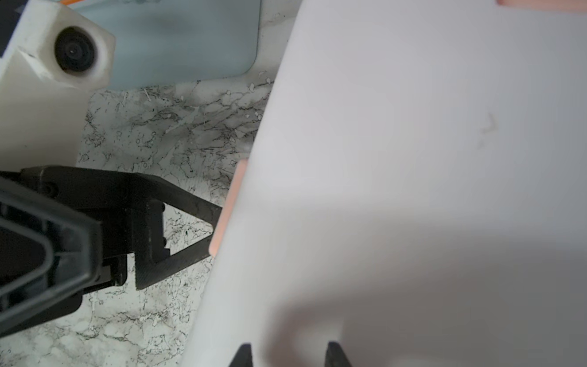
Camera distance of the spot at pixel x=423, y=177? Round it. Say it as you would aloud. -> Ten centimetres.
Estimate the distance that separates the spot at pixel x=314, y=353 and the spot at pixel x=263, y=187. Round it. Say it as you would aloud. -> Six centimetres.
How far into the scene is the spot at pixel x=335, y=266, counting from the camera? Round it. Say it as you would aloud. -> Ten centimetres.
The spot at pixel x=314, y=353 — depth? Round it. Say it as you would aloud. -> Ten centimetres.
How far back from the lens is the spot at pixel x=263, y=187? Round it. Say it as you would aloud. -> Eleven centimetres.
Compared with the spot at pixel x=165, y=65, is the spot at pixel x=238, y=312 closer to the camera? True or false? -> True.
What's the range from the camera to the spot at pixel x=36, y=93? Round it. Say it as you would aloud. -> Thirteen centimetres.
